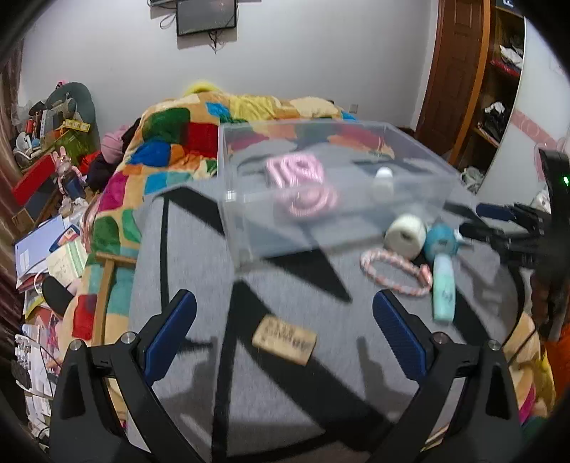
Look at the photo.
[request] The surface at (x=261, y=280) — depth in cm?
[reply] 17.6 centimetres.
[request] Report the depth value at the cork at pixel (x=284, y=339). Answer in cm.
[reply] 13.2 centimetres.
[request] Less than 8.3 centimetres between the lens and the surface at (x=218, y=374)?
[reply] Nope.
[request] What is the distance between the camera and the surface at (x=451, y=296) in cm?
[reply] 14.4 centimetres.
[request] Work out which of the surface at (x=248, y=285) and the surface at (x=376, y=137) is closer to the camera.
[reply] The surface at (x=248, y=285).
